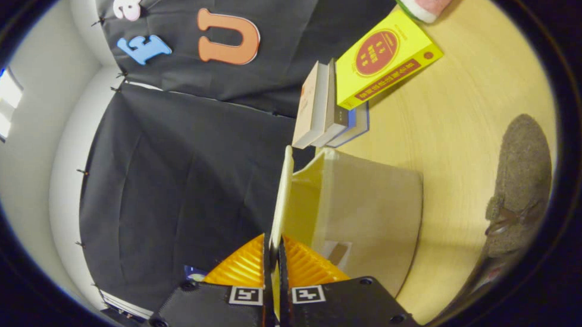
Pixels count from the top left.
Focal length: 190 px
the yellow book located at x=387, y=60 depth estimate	10.6 inches.
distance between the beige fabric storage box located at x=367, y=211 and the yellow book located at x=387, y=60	12.0 inches.
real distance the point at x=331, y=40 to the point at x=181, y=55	29.5 inches.
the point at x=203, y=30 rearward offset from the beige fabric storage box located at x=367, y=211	15.2 inches.
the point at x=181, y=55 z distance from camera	28.1 inches.
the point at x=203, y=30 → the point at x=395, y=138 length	33.7 inches.
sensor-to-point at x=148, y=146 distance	38.2 inches.
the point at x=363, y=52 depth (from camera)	13.3 inches.
